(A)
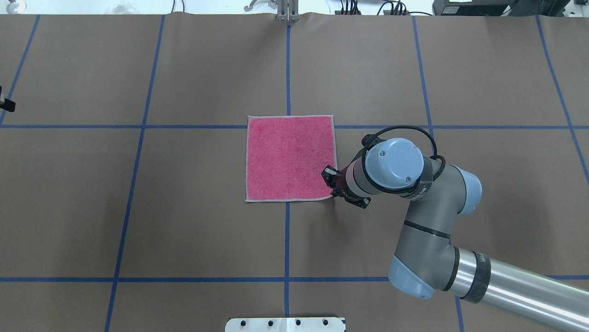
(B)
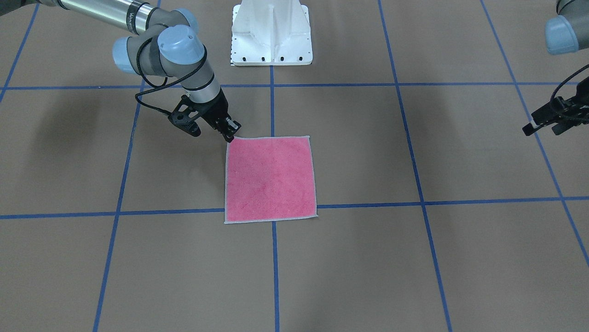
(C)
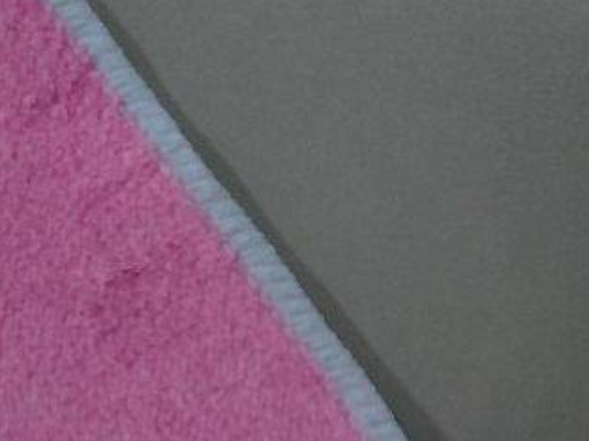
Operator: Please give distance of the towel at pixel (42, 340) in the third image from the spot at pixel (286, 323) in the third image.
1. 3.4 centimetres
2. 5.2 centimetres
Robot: 2
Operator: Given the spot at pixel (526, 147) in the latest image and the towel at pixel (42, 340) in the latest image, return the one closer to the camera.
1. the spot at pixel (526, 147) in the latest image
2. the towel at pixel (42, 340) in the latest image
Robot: 1
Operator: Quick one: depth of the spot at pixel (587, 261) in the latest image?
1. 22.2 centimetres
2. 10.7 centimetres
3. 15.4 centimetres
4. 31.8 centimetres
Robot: 3
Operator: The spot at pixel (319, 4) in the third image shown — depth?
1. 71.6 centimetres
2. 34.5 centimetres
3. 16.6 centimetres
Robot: 3
